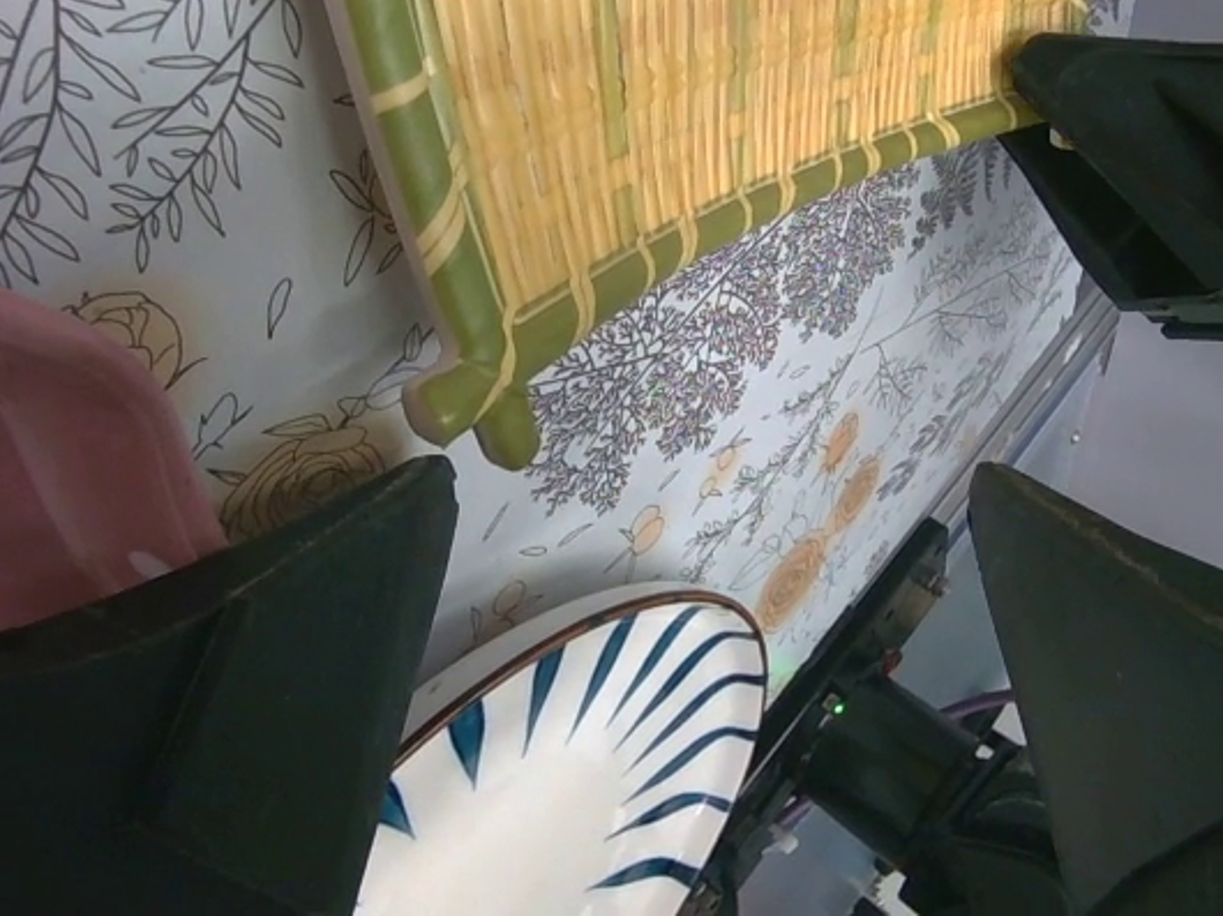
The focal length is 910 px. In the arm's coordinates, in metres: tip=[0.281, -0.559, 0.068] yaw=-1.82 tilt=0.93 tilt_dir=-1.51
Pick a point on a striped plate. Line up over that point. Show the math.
Striped plate: at (575, 771)
Where the gripper would land: (534, 384)
Offset right in the picture ~ -0.008 m, ignoring height (the point only appears right of the landing spot because of the viewpoint)
Offset up in the picture ~ -0.118 m
Picture right, in the arm's axes = (cos(yaw), sin(yaw)) = (cos(-1.82), sin(-1.82)) = (-0.247, -0.969)
Picture up, in the arm's axes = (-sin(yaw), cos(yaw)) = (0.969, -0.247)
Move = offset right * picture right + offset up * picture up = -0.008 * (-0.247, -0.969) + (-0.118) * (0.969, -0.247) = (-0.112, 0.037) m
Target = tip + move = (0.281, -0.559) + (-0.112, 0.037) = (0.169, -0.522) m
Distance to move = sqrt((-0.112)**2 + 0.037**2) = 0.118 m
Lined up before the move (within 0.02 m)? 0.118 >= 0.02, so no
